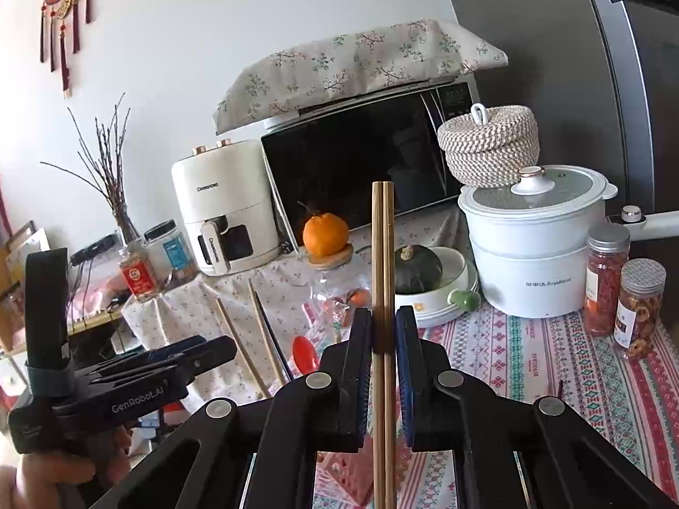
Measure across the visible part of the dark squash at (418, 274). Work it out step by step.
True size ≈ 8.1 cm
Opposite edges: (417, 244), (419, 293)
Size in the image = √((419 - 417)² + (293 - 244)²) = 49 px
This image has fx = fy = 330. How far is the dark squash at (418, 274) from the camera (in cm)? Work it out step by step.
Depth = focal length · true size / size in the image = 330 · 8.1 / 49 = 54.6 cm
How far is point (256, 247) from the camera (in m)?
0.704
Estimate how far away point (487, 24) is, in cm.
72.3
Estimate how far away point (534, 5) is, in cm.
52.4
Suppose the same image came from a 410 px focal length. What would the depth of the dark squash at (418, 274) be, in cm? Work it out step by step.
Depth = focal length · true size / size in the image = 410 · 8.1 / 49 = 67.8 cm
